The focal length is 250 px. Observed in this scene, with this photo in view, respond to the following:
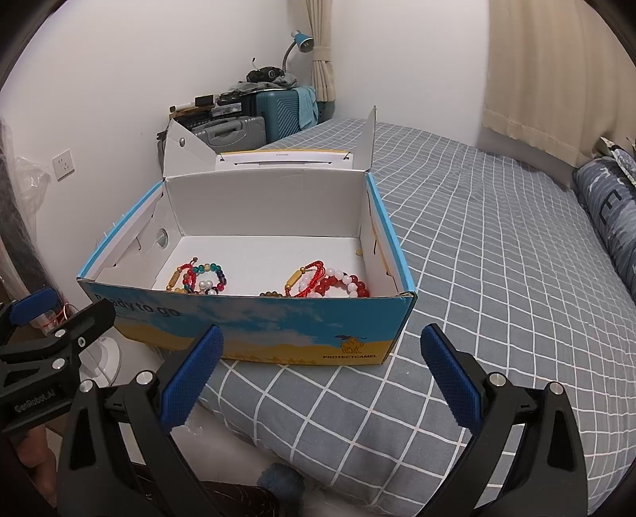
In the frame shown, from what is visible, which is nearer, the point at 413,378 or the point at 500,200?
the point at 413,378

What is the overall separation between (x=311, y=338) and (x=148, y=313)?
16.1 cm

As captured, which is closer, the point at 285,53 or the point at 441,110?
the point at 441,110

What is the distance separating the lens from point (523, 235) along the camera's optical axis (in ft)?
1.57

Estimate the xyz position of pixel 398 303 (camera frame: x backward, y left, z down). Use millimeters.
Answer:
(-171, -54, 32)

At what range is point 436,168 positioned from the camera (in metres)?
0.82

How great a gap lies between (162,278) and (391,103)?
4.275 ft

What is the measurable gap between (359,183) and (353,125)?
0.99 m

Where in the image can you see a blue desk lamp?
[300, 41]

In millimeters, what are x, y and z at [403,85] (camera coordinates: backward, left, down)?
(-989, -407, -901)

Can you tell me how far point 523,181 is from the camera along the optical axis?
74.9cm

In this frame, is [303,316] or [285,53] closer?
[303,316]

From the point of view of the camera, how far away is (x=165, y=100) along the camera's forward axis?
27.79 inches

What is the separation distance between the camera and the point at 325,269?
34.9cm

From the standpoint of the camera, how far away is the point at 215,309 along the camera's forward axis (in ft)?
0.57

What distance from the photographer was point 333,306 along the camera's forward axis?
0.17 m

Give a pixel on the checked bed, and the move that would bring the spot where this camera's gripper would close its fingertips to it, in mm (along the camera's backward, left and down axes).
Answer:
[496, 259], offset (-257, -328, -37)

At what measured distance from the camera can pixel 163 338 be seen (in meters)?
0.22

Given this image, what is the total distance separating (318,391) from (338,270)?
0.582 ft
